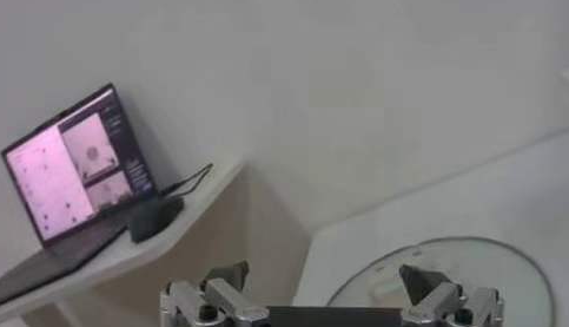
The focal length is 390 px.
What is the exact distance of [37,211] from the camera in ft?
2.893

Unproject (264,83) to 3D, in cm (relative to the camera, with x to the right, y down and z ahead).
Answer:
(-3.6, -14.8, 72.9)

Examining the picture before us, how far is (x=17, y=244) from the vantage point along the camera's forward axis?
984 mm

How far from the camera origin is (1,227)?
38.51 inches

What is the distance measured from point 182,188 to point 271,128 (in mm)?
209

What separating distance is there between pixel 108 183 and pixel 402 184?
58.9cm

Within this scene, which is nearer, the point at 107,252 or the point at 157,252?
the point at 157,252

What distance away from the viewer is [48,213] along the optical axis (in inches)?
34.28

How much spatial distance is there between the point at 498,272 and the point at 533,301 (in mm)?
61

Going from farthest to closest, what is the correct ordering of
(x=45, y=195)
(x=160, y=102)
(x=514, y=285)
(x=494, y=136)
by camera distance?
1. (x=45, y=195)
2. (x=160, y=102)
3. (x=494, y=136)
4. (x=514, y=285)

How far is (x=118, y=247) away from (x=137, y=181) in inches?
9.21

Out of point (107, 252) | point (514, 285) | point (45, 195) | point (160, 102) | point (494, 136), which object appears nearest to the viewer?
point (514, 285)

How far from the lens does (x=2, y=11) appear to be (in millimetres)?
798

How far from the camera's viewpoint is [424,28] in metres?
0.636

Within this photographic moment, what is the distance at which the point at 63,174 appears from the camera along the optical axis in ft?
2.769

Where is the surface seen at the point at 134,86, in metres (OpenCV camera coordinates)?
(-0.294, -0.150, 0.790)

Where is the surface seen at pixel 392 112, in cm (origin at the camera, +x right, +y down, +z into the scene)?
(19.7, -9.1, 69.3)

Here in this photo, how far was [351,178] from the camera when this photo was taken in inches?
29.55

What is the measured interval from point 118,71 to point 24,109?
25.0 cm

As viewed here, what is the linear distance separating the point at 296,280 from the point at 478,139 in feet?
1.558

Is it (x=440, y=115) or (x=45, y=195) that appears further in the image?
(x=45, y=195)

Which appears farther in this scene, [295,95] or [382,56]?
[295,95]

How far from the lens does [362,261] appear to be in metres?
0.603
